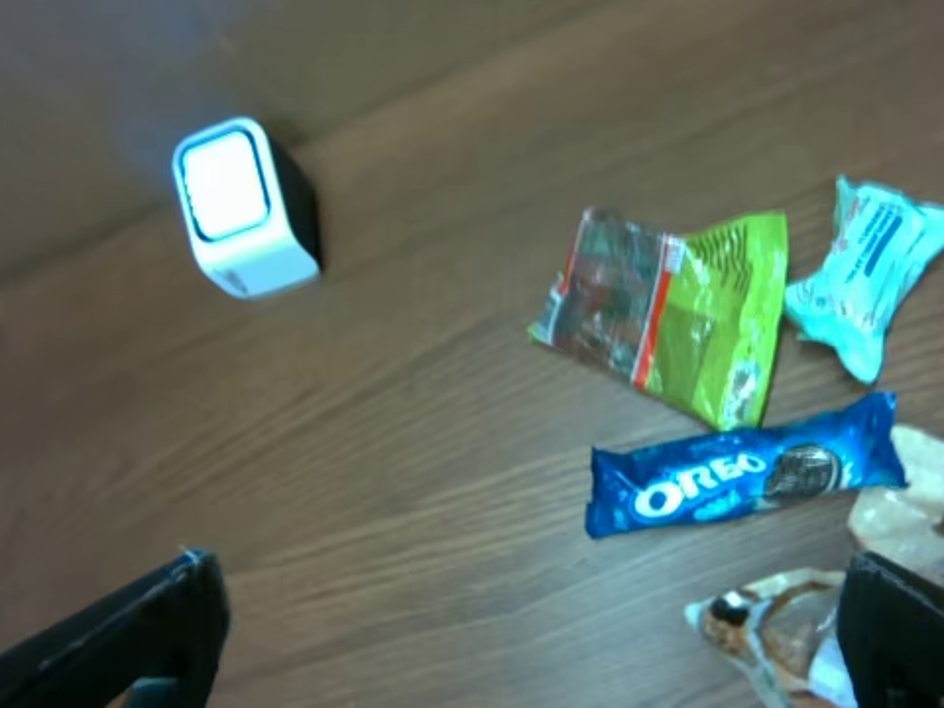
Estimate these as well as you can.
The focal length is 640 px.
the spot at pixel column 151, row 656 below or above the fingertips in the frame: below
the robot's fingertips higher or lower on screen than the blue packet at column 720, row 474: lower
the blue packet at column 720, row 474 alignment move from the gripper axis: 11.3 centimetres right, 15.4 centimetres down
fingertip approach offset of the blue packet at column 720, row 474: 24.5 centimetres
